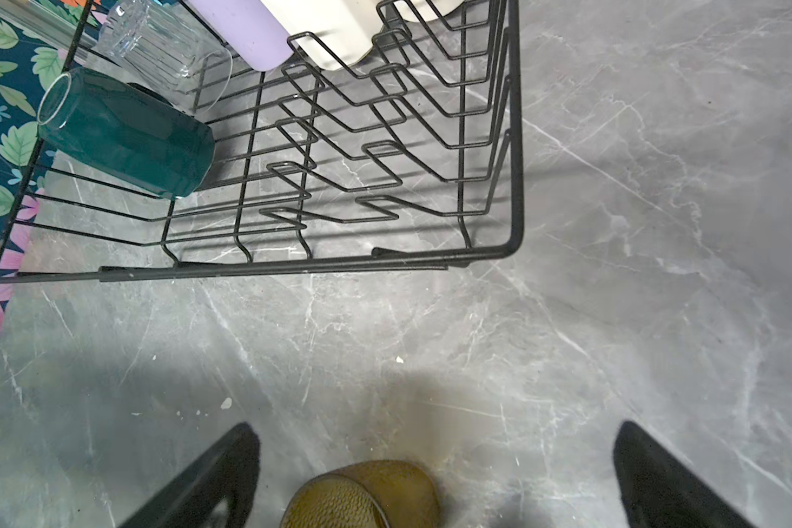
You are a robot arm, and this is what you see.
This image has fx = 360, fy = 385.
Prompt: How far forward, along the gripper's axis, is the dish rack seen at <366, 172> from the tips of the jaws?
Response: 0.25 meters

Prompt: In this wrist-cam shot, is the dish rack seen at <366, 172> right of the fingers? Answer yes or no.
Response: no

